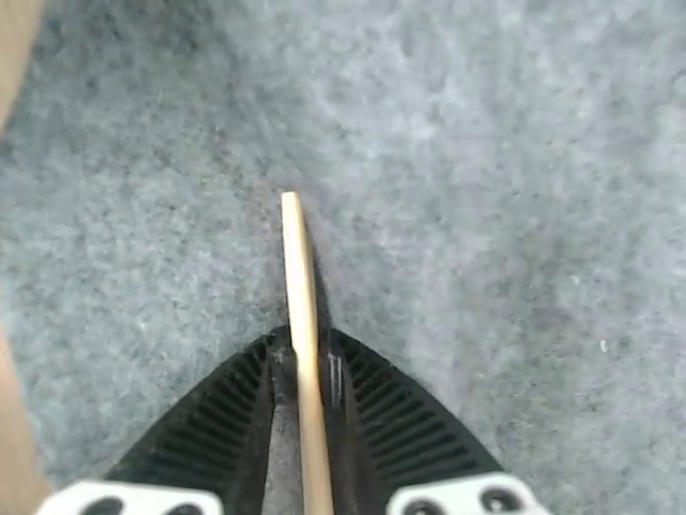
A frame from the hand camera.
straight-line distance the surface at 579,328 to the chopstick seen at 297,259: 8.4 cm
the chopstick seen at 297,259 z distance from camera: 11.9 cm
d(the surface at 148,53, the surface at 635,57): 11.5 cm
